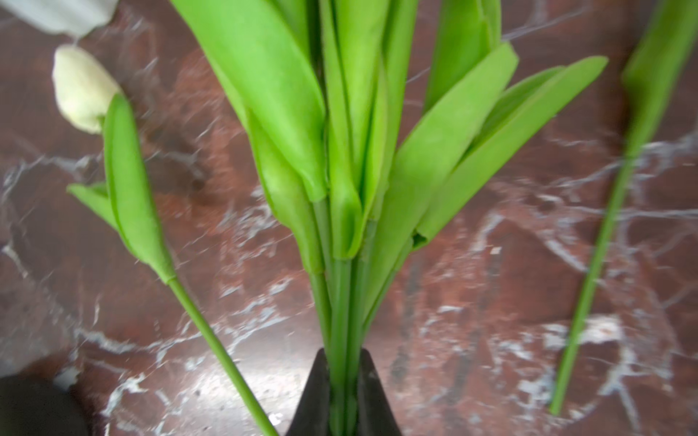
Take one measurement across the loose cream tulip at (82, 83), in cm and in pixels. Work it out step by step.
Real span ≈ 4.1 cm
Endpoints: (62, 116), (97, 60)
Span in pixels = √((97 - 62)² + (116 - 60)²) = 66 px
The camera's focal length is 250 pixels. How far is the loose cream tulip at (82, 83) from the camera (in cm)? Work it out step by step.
Depth = focal length · real span / span in pixels = 250 · 4.1 / 66 = 15.5 cm
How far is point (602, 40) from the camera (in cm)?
16.3
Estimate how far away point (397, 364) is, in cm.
17.3
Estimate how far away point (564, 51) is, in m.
0.165
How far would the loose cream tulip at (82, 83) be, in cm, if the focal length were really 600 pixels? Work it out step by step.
Depth = focal length · real span / span in pixels = 600 · 4.1 / 66 = 37.3 cm
